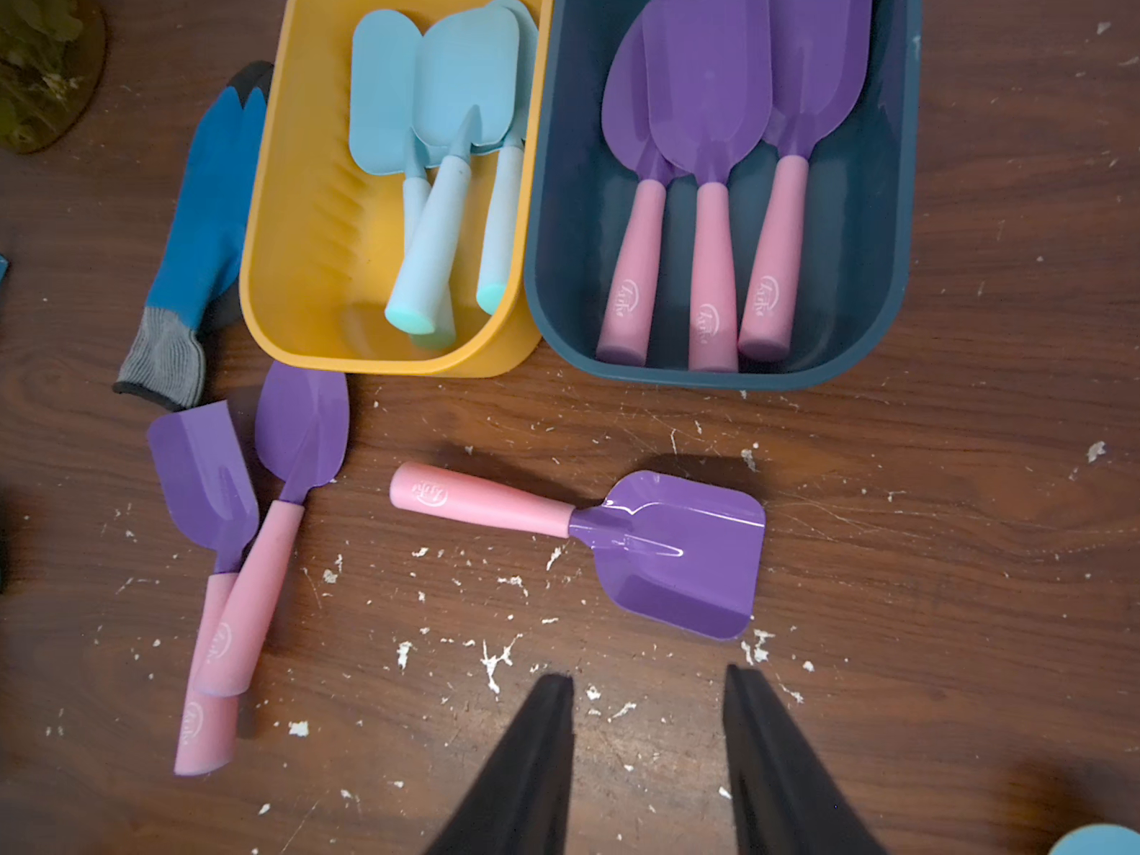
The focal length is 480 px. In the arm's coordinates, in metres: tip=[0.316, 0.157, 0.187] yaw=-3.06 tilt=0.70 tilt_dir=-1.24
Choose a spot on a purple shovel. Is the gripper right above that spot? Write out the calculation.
Purple shovel: at (672, 560)
Going straight down, the gripper lands at: (697, 603)
Offset right in the image ≈ -0.011 m
Offset up in the image ≈ 0.019 m
Image right, in the arm's axes = (cos(yaw), sin(yaw)) = (cos(-3.06), sin(-3.06)) = (-0.997, -0.082)
Image up, in the arm's axes = (-sin(yaw), cos(yaw)) = (0.082, -0.997)
Move = offset right · image right + offset up · image up = -0.011 · (-0.997, -0.082) + 0.019 · (0.082, -0.997) = (0.013, -0.018) m
New position = tip + move = (0.316, 0.157) + (0.013, -0.018) = (0.329, 0.139) m
Length of the move = √(0.013² + (-0.018)²) = 0.022 m
Lined up (within 0.02 m)? 0.022 ≥ 0.02, so no
